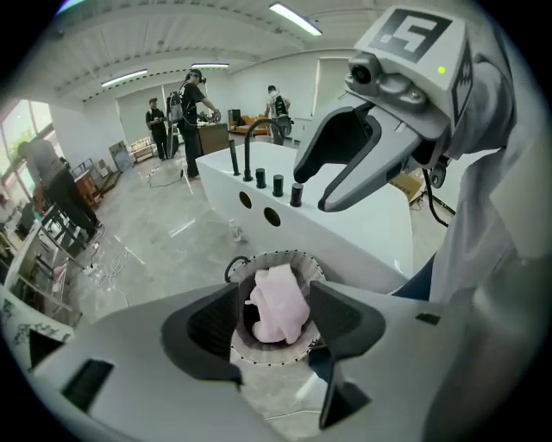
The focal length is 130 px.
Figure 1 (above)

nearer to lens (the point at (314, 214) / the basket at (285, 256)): the point at (314, 214)
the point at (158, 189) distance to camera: 1.714 m
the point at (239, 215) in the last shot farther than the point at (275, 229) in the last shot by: 0.216 m
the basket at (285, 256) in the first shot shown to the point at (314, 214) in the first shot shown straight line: 0.231 m
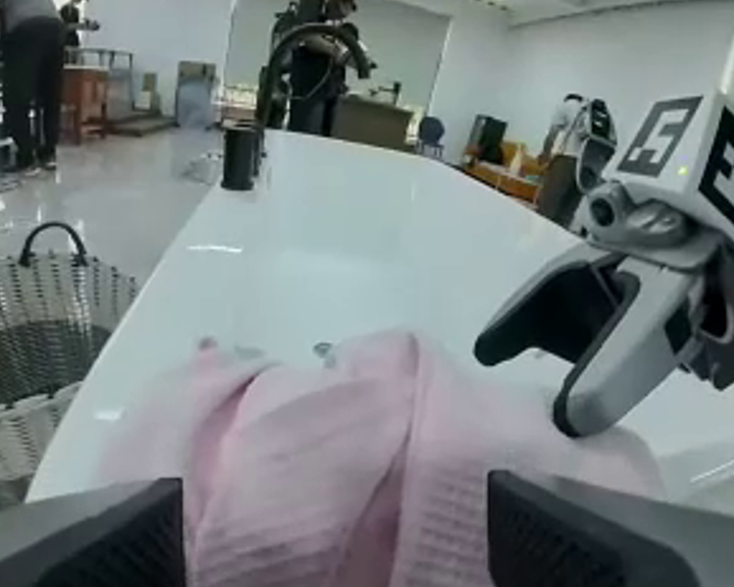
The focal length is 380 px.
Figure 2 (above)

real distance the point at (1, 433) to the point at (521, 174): 4.240 m
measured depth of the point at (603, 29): 3.716 m
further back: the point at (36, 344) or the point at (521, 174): the point at (521, 174)
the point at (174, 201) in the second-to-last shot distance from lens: 1.471 m
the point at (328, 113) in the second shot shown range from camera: 2.170 m
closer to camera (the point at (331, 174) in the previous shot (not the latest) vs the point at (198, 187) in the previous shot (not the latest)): the point at (331, 174) in the previous shot (not the latest)
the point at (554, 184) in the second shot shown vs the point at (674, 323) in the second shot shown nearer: the point at (674, 323) in the second shot shown
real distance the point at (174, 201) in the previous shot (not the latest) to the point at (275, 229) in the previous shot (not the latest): 1.605 m
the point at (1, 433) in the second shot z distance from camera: 0.277 m
